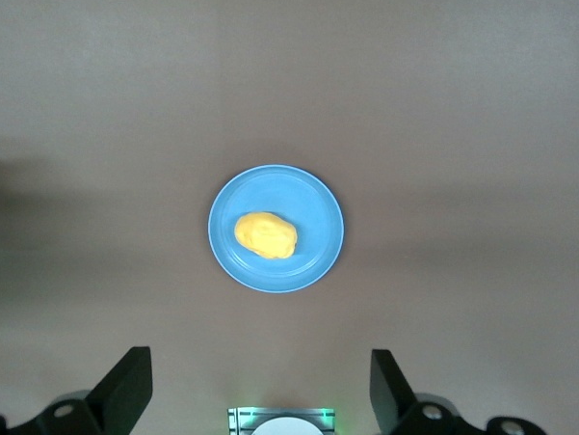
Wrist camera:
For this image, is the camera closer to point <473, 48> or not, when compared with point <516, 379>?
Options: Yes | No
Yes

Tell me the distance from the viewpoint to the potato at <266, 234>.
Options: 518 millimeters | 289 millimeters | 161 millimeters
518 millimeters

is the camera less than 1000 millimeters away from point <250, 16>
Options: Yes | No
Yes

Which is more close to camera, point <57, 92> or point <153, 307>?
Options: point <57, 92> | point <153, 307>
point <57, 92>

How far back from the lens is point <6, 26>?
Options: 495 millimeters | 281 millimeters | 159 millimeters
495 millimeters

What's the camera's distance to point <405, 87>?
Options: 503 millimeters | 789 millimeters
503 millimeters

